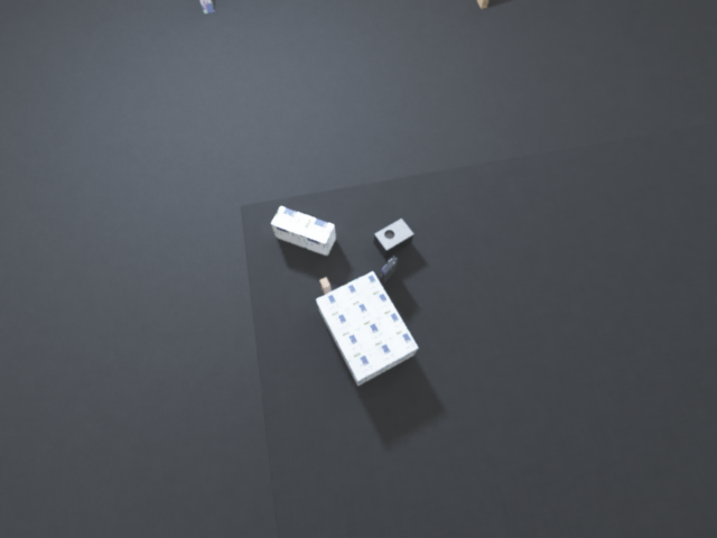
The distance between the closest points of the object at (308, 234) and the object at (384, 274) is 15cm.
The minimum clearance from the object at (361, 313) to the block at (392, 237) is 8cm.
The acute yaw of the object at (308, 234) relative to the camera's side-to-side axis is 22°.
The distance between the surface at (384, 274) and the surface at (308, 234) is 21cm.
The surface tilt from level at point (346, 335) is 0°.
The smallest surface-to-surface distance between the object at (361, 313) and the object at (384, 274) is 2cm.
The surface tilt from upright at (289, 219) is 90°.
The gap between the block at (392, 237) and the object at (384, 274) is 3cm.
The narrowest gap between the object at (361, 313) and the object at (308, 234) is 12cm.
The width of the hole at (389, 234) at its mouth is 3cm.
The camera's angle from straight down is 23°.
